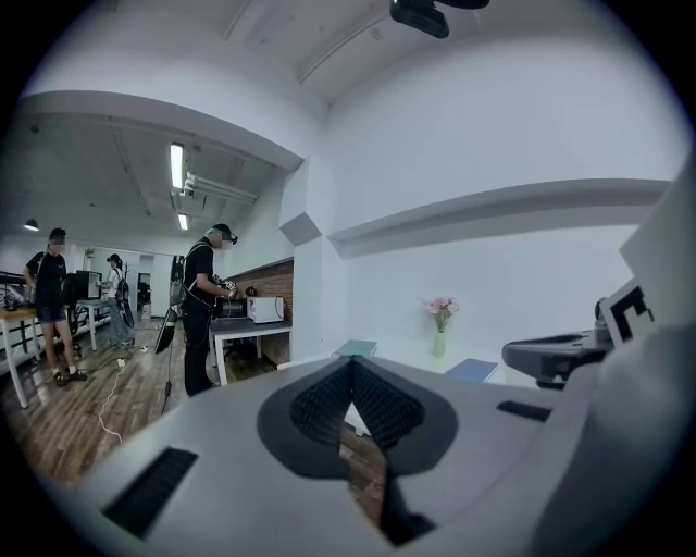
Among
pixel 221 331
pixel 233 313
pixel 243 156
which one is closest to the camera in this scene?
pixel 221 331

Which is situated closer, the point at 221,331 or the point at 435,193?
the point at 435,193

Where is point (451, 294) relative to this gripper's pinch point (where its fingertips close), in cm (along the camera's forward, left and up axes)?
(60.8, -48.8, -2.2)

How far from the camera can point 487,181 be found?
49.7cm

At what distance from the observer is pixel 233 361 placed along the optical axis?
1.916 meters

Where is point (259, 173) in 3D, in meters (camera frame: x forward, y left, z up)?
(2.259, 1.498, 1.758)

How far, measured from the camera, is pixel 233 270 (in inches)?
125.68

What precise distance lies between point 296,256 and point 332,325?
64.2cm

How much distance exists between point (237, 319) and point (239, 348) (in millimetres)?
1090

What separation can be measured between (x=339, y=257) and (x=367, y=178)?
0.565 metres

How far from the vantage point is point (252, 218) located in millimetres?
2557

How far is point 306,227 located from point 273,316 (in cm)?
92.6

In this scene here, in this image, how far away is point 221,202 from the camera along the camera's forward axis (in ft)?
9.051

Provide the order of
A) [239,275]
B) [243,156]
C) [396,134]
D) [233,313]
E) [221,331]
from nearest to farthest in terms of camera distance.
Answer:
[396,134] → [221,331] → [233,313] → [243,156] → [239,275]

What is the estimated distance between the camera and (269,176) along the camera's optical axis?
7.608 ft

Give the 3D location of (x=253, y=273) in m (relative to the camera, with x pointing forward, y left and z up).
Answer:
(2.546, 1.612, 0.088)

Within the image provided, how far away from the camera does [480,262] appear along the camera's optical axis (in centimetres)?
63.9

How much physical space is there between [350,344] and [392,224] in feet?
2.354

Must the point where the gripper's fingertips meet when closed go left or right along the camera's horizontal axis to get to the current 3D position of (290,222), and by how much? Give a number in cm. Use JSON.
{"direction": "left", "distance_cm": 43.7}

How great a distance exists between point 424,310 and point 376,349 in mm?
338

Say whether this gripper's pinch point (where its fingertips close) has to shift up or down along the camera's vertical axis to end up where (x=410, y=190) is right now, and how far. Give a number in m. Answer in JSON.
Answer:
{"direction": "up", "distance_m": 0.488}

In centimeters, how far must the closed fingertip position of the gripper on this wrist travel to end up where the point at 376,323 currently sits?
91.7

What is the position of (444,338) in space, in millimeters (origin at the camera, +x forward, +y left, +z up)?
(666, -434, -276)

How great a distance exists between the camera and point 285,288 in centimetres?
179.5

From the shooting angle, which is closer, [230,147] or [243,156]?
[230,147]

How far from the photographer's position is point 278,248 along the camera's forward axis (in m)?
1.712

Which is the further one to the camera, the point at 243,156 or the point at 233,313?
the point at 243,156
